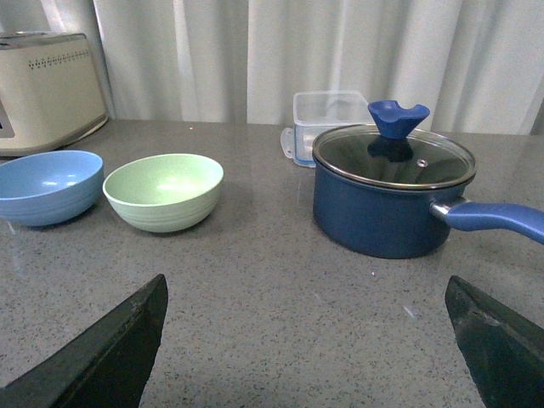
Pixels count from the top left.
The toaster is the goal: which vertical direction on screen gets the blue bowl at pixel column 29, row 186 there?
up
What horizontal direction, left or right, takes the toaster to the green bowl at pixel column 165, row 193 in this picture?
right
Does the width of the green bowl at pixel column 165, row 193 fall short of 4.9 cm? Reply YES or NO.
NO
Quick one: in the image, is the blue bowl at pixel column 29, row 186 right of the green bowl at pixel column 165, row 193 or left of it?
left
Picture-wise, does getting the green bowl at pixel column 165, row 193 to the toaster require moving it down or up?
up
